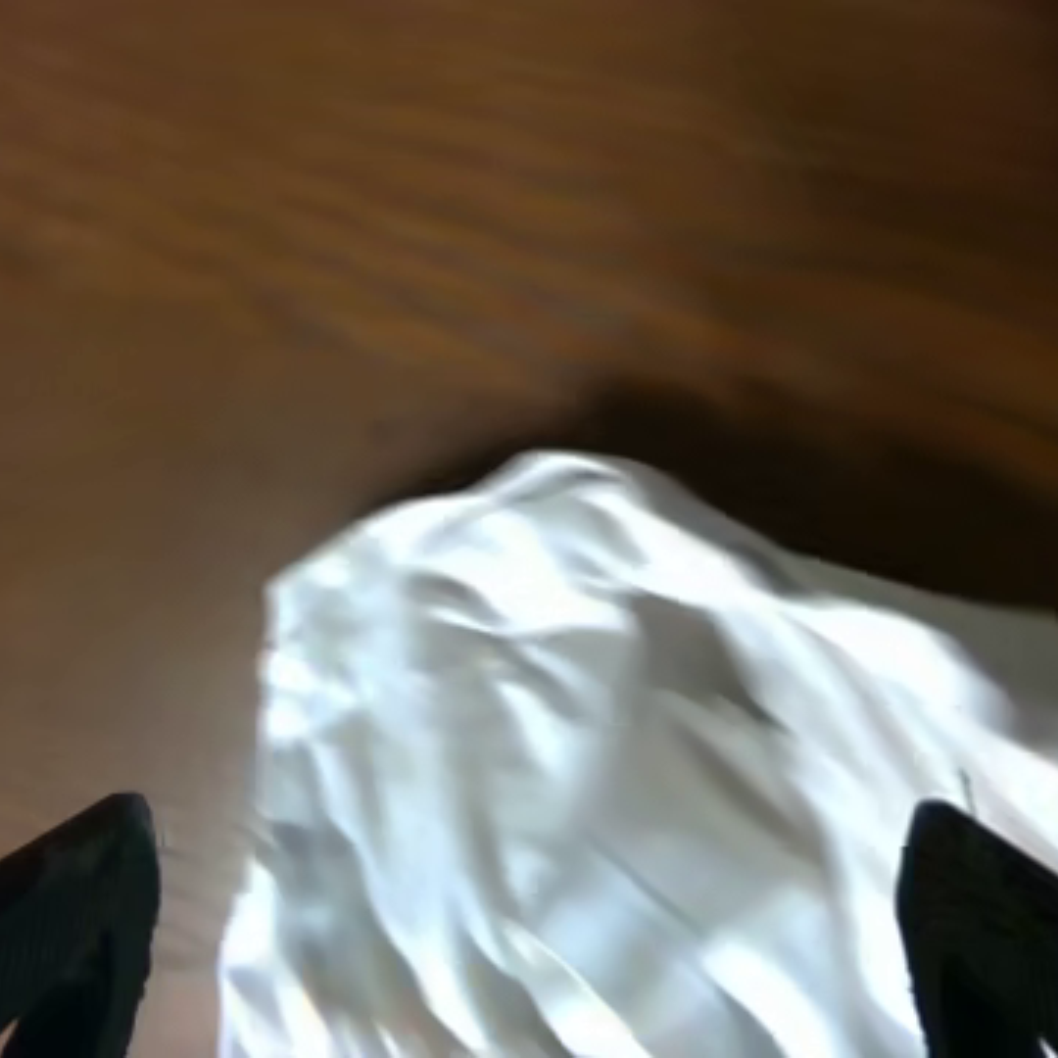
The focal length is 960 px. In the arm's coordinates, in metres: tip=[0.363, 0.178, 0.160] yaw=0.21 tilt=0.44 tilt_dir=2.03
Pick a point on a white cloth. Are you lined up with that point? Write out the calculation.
White cloth: pixel (686, 794)
Where the gripper would land: (599, 665)
Error right in the image ≈ 0.022 m
Error up in the image ≈ -0.031 m
Image right, in the arm's axes = (cos(yaw), sin(yaw)) = (cos(0.21), sin(0.21)) = (0.978, 0.208)
Image up, in the arm's axes = (-sin(yaw), cos(yaw)) = (-0.208, 0.978)
Move = error right × image right + error up × image up = 0.022 × (0.978, 0.208) + (-0.031) × (-0.208, 0.978) = (0.028, -0.026) m
Goal = tip + move = (0.363, 0.178) + (0.028, -0.026) = (0.391, 0.152) m
Distance to move = √(0.028² + (-0.026)²) = 0.038 m
Lined up (within 0.02 m)? 0.038 ≥ 0.02, so no
